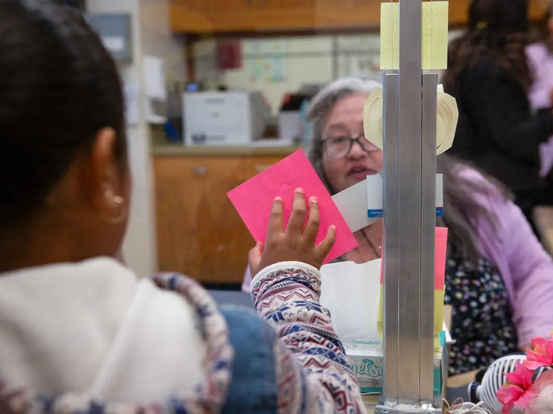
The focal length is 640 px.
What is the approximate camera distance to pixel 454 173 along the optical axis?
2.73ft

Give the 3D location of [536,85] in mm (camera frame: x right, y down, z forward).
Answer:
(840, -393, 2060)

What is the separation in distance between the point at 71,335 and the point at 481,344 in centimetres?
88

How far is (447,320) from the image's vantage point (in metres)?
1.05

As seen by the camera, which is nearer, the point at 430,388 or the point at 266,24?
the point at 430,388

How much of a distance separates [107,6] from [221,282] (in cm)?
295

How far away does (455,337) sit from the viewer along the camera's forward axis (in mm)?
1089

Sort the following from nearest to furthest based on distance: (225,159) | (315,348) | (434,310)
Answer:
1. (315,348)
2. (434,310)
3. (225,159)

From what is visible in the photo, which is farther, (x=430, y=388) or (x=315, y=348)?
(x=430, y=388)

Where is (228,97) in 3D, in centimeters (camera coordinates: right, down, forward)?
(-25, -57, 336)

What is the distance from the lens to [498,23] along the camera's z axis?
1356 mm

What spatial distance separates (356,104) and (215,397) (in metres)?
0.54

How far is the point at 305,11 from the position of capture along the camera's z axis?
11.9ft

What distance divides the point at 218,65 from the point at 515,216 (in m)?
2.79

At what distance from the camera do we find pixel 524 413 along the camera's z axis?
2.60 feet

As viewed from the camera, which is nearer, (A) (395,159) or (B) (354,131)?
(A) (395,159)

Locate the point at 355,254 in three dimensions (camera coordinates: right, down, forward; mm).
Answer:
(99, 60, 801)

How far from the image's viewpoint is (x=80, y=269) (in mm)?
460

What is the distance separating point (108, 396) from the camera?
43cm

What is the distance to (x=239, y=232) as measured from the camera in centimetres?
80

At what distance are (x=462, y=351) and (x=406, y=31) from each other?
2.12 ft

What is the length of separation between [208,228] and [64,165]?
1.49 ft

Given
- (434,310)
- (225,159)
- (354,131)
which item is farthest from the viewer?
(225,159)
